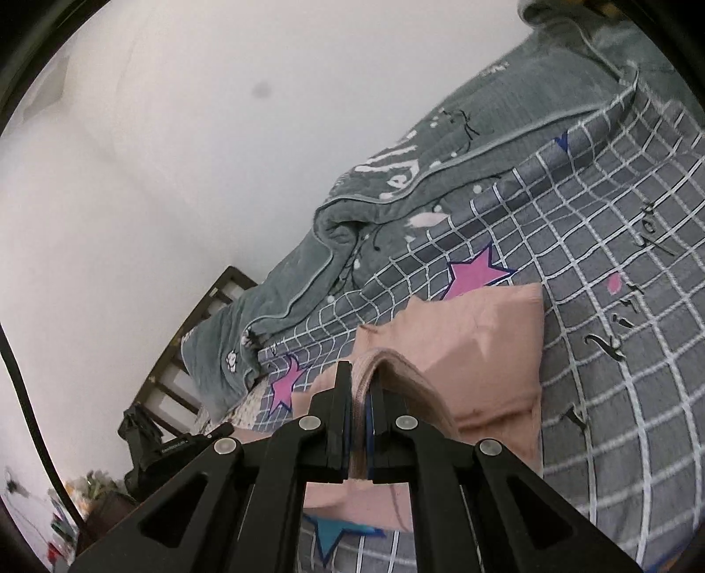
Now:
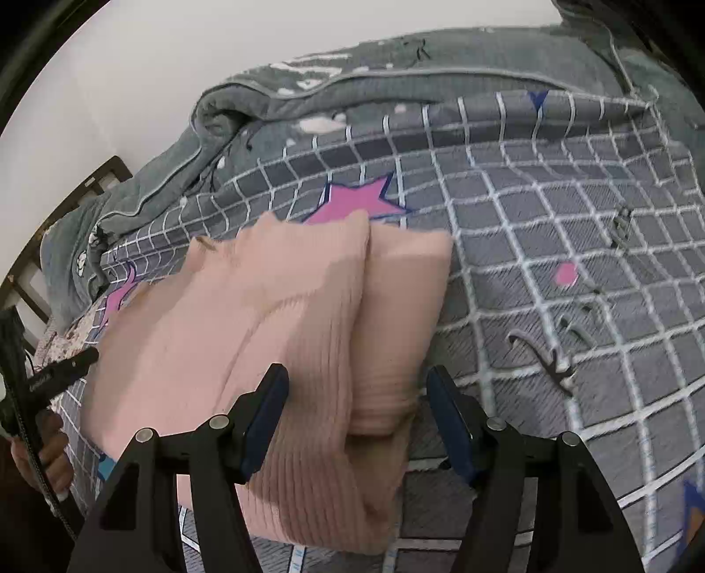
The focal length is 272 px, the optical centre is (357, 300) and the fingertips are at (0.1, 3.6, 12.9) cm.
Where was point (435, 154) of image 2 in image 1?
[514, 216]
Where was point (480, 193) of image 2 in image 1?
[552, 243]
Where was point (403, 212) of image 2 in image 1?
[508, 274]
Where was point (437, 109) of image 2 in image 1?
[503, 184]
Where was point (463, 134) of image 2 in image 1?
[526, 195]
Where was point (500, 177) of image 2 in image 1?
[561, 224]
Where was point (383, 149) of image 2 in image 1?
[478, 226]
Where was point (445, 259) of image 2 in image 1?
[540, 303]
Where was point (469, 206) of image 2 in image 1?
[548, 255]
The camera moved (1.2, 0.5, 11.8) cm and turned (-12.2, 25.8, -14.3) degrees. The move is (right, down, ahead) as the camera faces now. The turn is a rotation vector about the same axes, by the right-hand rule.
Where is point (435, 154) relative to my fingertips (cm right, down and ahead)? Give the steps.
Match in image 1: (514, 216)
Lens distortion: too large to triangulate
Estimated depth ~ 26.6 cm
Right of the camera ~ 8.8 cm
Down from the camera ~ -16.4 cm
Offset = (right, down, depth) - fingertips = (8.8, -16.4, 26.6) - (0.1, 3.6, 12.9) = (8.7, -20.0, 13.7) cm
Is that point where the fingertips would close? no
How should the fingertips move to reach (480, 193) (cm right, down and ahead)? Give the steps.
Match in image 1: (552, 243)
Lens distortion: too large to triangulate
Estimated depth ~ 20.8 cm
Right of the camera ~ 10.7 cm
Down from the camera ~ -9.4 cm
Offset = (right, down, depth) - fingertips = (10.7, -9.4, 20.8) - (0.1, 3.6, 12.9) = (10.6, -13.0, 7.9) cm
Is that point where the fingertips would close? no
